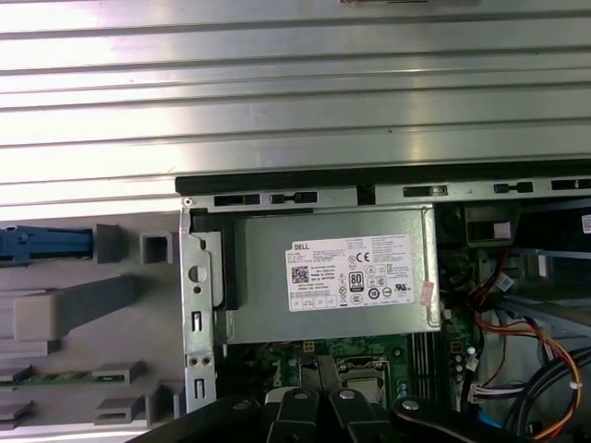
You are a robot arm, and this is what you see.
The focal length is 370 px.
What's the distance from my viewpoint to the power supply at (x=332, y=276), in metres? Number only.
0.223
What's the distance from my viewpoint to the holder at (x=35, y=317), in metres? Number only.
0.231
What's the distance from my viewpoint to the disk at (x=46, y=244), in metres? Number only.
0.274
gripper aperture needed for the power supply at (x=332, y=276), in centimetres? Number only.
7.6
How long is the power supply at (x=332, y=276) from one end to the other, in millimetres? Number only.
121
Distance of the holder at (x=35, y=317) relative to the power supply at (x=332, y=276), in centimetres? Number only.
19.1
